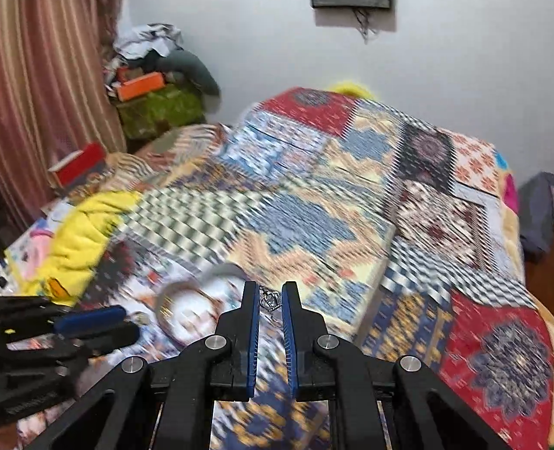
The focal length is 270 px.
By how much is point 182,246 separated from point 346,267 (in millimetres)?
205

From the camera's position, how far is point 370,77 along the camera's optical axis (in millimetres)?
1167

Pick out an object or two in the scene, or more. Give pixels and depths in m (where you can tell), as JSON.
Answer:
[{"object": "white wall", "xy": [352, 54], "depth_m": 1.129}, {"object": "curtain", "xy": [14, 69]}, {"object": "tin", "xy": [170, 322], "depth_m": 0.236}, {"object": "small silver pendant", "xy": [270, 300], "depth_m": 0.261}]

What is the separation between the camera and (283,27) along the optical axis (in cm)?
116.9

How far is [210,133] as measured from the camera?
1043 millimetres

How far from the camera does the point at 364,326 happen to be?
0.23 m

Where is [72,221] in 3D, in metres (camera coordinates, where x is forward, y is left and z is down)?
(0.470, 0.456, -0.007)

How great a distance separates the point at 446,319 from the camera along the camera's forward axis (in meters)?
0.21

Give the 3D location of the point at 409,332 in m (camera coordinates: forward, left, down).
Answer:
(0.214, -0.125, 0.100)

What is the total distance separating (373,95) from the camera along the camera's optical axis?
122.7 centimetres

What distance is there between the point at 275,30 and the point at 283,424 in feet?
5.29

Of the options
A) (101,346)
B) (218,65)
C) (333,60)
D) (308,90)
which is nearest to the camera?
(101,346)

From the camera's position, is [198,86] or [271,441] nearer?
[271,441]

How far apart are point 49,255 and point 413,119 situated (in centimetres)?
101.3

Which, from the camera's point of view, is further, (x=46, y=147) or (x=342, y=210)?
(x=46, y=147)

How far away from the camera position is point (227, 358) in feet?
0.23

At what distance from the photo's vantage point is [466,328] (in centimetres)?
20.1

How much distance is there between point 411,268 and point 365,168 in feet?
1.05
